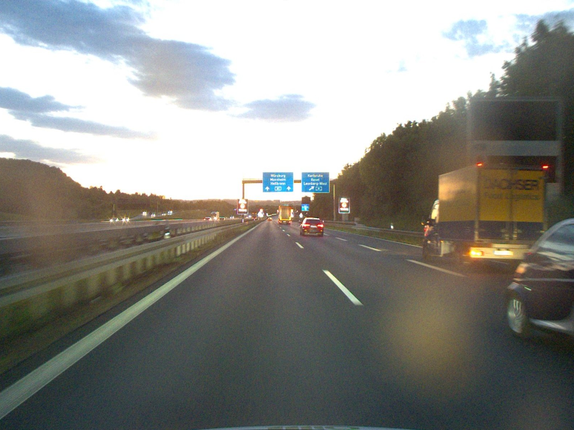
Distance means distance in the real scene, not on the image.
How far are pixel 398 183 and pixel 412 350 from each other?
64.8m

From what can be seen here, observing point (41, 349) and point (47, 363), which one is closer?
point (47, 363)

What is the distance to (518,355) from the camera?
6.44 meters

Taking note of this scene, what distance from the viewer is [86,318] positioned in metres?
8.41

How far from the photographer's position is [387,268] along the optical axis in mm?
17330

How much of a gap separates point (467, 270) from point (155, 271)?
911cm

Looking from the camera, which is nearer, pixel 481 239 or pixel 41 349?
pixel 41 349

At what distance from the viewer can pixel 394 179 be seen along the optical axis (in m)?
70.6

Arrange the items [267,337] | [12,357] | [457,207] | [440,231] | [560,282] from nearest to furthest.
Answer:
1. [12,357]
2. [560,282]
3. [267,337]
4. [457,207]
5. [440,231]

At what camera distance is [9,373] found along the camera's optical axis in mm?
5548

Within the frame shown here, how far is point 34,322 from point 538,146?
28.4m

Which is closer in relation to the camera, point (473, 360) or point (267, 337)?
point (473, 360)

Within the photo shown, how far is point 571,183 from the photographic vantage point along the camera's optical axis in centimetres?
3326

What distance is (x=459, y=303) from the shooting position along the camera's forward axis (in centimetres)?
1036

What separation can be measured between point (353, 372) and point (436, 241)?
15.4 metres

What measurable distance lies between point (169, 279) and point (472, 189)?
9026 mm

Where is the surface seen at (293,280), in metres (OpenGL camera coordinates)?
(0.15, -1.46, -13.48)

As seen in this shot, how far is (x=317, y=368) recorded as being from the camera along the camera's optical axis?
18.9 ft

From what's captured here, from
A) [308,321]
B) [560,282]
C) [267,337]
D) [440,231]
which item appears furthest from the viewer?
[440,231]

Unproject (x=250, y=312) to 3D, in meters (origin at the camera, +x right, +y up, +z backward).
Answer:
(-0.56, -1.45, -9.04)

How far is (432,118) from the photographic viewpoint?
7386cm

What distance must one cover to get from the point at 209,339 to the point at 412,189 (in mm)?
57432

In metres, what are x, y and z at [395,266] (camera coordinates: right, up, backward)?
(3.40, -1.54, -18.23)
